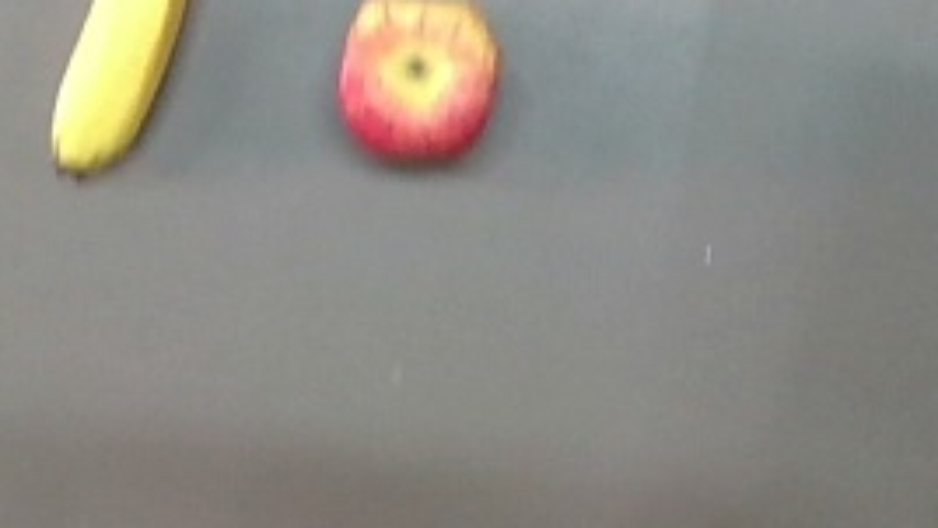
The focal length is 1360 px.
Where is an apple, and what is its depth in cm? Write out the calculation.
Position in the image: (418, 85)
Endpoints: (341, 78), (498, 78)
Size in pixels = 498 - 341 = 157 px
Physical size ≈ 6.1 cm
Distance from the camera = focal length * physical size / size in pixels = 1360 * 6.1 / 157 = 52.8 cm
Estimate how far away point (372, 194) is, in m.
0.589
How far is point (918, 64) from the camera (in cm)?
57.6
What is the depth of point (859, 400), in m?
0.596
